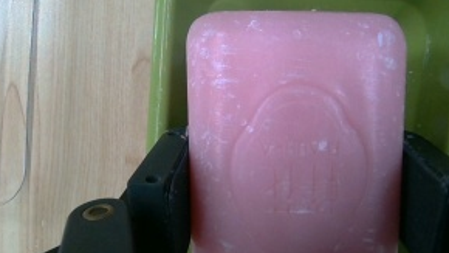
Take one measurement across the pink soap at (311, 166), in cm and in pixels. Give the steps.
Physical size ≈ 4.6 cm
Endpoints: (191, 166), (400, 166)
Size in pixels = 400 − 191 = 209 px
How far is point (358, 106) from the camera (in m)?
0.069
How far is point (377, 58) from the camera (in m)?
0.068
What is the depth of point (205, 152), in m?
0.072
